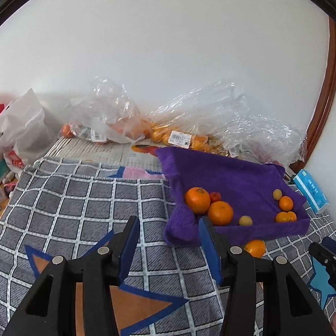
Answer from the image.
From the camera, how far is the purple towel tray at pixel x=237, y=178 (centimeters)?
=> About 36.3 cm from the camera.
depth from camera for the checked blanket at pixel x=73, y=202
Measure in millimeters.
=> It's roughly 208 mm from the lens.
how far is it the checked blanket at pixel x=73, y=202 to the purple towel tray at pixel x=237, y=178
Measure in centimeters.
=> Close to 35.0 cm.
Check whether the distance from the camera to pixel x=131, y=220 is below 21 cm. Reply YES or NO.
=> YES
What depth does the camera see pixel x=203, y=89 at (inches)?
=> Somewhere near 14.6 in.
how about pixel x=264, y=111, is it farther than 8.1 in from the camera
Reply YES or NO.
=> YES
